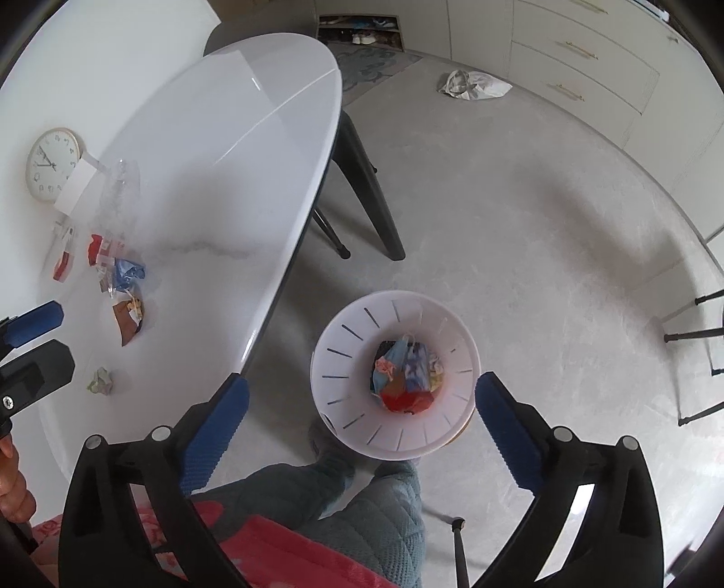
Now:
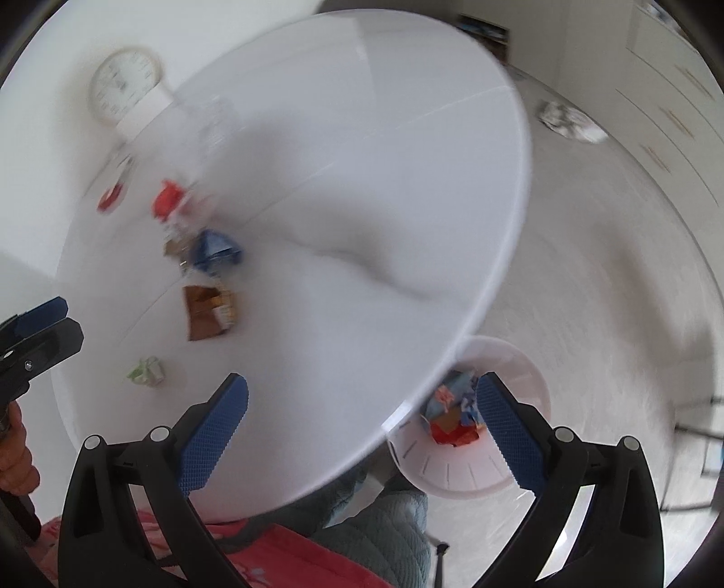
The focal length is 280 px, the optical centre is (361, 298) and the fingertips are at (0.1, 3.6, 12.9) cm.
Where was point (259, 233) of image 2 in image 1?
[153, 250]
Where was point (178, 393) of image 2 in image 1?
[128, 395]
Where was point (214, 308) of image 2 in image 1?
[129, 312]
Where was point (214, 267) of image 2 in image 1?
[128, 285]
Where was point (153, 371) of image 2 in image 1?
[103, 379]
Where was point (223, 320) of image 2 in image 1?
[136, 319]
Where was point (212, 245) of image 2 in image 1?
[122, 268]
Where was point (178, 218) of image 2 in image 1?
[103, 258]
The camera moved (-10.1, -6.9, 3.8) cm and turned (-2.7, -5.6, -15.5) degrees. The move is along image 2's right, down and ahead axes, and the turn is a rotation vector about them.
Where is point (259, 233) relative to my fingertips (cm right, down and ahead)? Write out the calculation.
In image 1: (153, 250)
Lens distortion: too large to triangulate
Depth ~ 24.3 cm
Right of the camera ~ -9.5 cm
Down from the camera ~ -6.0 cm
Offset = (right, down, depth) - fingertips = (-9.5, -6.0, 24.3) - (0.1, 3.6, 12.9) = (-9.6, -9.6, 11.4) cm
Would the fingertips close on that exact spot? no
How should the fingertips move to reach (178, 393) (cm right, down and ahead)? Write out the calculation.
In image 1: (128, 395)
Lens distortion: too large to triangulate
Depth ~ 21.6 cm
Right of the camera ~ -17.6 cm
Down from the camera ~ 9.2 cm
Offset = (right, down, depth) - fingertips = (-17.6, 9.2, 21.6) - (0.1, 3.6, 12.9) = (-17.7, 5.6, 8.7) cm
Would the fingertips close on that exact spot? no
